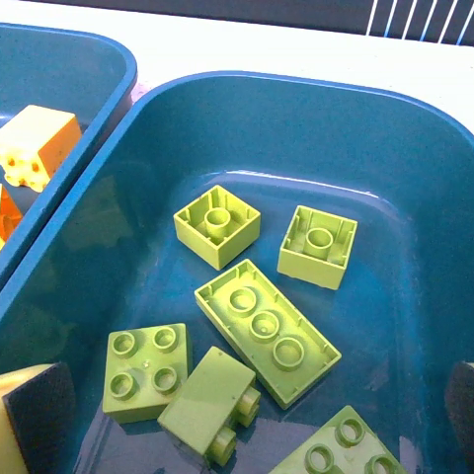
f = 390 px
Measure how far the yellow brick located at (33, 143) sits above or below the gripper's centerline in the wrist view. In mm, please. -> up: 27 millimetres
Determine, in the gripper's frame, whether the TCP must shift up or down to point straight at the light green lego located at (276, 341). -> down
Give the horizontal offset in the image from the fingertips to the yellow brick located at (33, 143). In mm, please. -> left: 123 millimetres
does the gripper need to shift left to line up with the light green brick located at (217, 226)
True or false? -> true
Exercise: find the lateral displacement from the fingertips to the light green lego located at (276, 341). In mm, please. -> right: 9 millimetres
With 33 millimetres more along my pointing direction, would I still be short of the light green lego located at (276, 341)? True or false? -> true
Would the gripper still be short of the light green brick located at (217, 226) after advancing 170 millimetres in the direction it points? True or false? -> false
